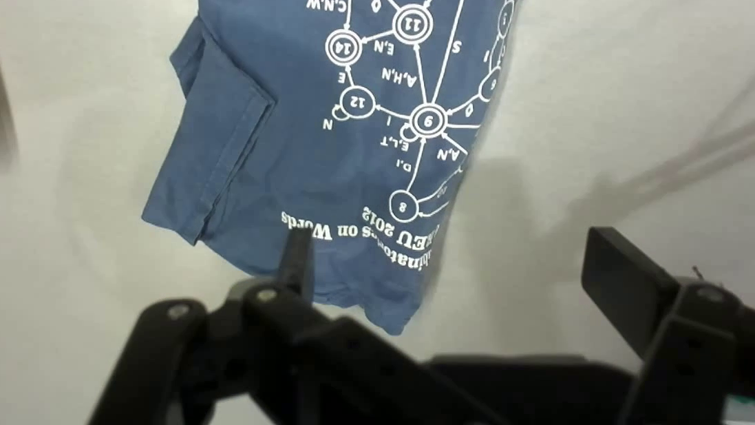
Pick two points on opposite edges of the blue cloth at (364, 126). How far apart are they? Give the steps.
Physical size ~ 24.7 cm
Edges: (178, 79), (467, 152)
Apparent size = sqrt((467 - 178)**2 + (152 - 79)**2) = 298 px
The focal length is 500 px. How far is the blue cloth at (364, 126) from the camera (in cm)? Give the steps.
Distance from the camera = focal length * physical size / apparent size = 500 * 24.7 / 298 = 41.4 cm
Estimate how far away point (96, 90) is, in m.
0.458
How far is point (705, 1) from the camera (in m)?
0.370
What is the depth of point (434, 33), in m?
0.373
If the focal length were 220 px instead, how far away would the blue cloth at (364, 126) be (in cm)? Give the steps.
Distance from the camera = focal length * physical size / apparent size = 220 * 24.7 / 298 = 18.2 cm
